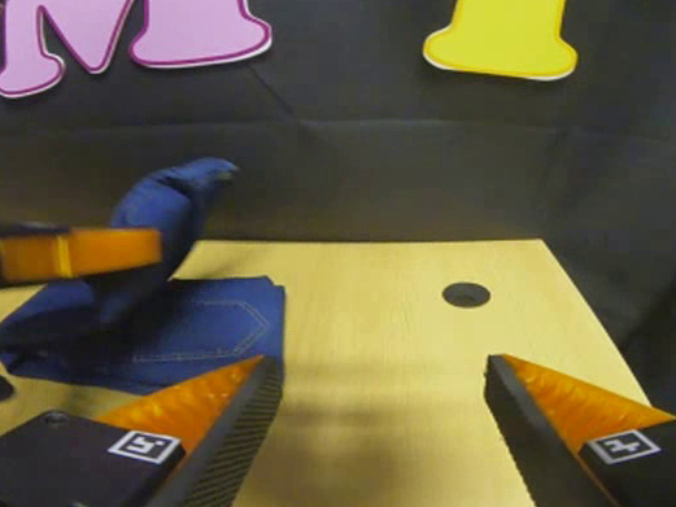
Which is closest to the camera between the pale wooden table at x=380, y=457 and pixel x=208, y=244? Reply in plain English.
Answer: In the comparison between the pale wooden table at x=380, y=457 and pixel x=208, y=244, the closer to the camera is the pale wooden table at x=380, y=457.
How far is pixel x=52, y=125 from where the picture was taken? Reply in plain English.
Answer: Looking through the camera, pixel x=52, y=125 is about 0.42 m away.
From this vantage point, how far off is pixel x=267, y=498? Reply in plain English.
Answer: The scene depth at pixel x=267, y=498 is 0.27 m.
